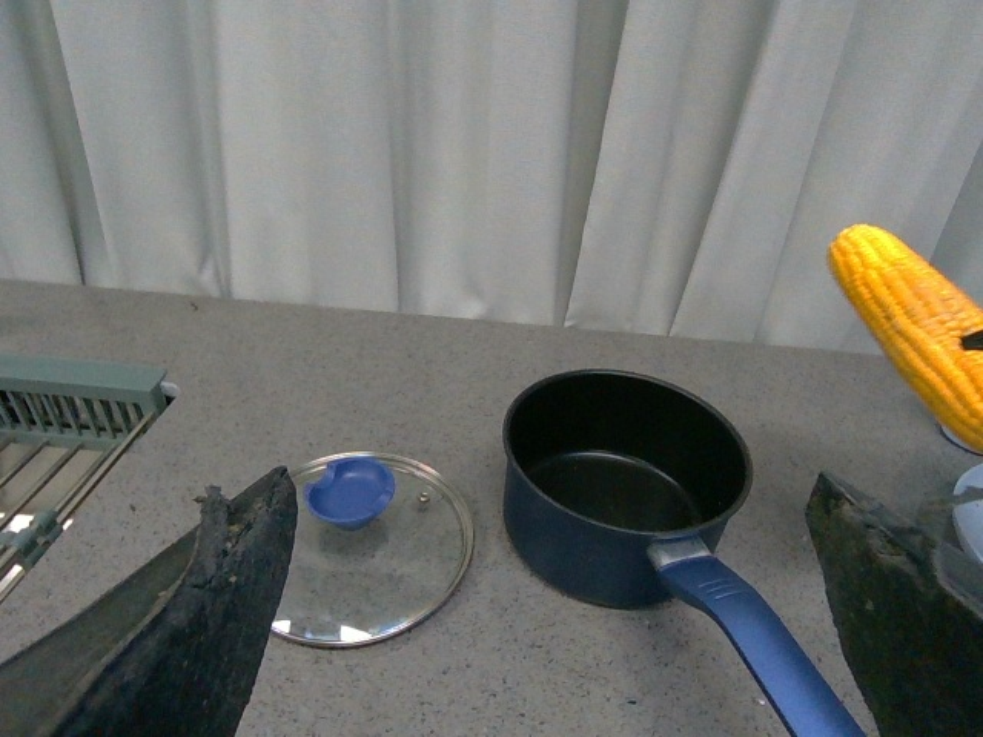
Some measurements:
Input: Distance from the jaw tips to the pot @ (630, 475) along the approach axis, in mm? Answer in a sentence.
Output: The forward offset of the pot from the gripper's fingertips along the gripper's axis is 324 mm.
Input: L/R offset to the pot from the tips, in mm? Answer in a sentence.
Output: To line the gripper up with the pot, it needs to move 107 mm to the right.
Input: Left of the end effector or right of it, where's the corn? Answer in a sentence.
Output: With respect to the fingers, the corn is located on the right.
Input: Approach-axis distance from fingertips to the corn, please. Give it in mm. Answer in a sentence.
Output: Counting only the direction the gripper points, the corn is ahead of the jaw tips by 202 mm.
